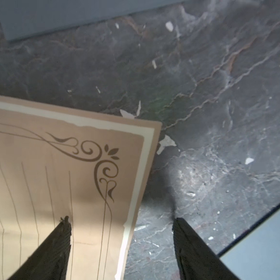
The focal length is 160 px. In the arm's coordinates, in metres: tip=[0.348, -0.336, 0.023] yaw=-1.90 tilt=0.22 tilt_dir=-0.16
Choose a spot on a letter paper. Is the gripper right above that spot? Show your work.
Letter paper: at (15, 175)
Where the gripper would land: (121, 224)
Offset right in the image ≈ -0.061 m
Offset up in the image ≈ 0.030 m
Image right, in the arm's axes = (cos(yaw), sin(yaw)) = (cos(-1.90), sin(-1.90)) = (-0.323, -0.946)
Image up, in the arm's axes = (-sin(yaw), cos(yaw)) = (0.946, -0.323)
Move = offset right × image right + offset up × image up = -0.061 × (-0.323, -0.946) + 0.030 × (0.946, -0.323) = (0.048, 0.048) m
New position = tip + move = (0.348, -0.336) + (0.048, 0.048) = (0.396, -0.288) m
Length of the move = √(0.048² + 0.048²) = 0.068 m
Lined up (within 0.02 m)? 0.068 ≥ 0.02, so no
